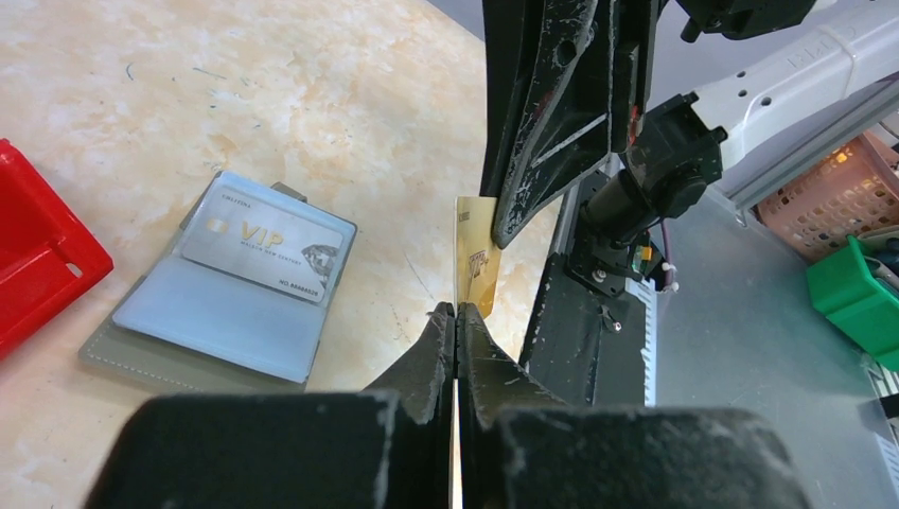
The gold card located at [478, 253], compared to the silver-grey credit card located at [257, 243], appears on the right side in the image.
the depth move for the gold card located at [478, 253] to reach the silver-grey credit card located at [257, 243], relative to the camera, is farther
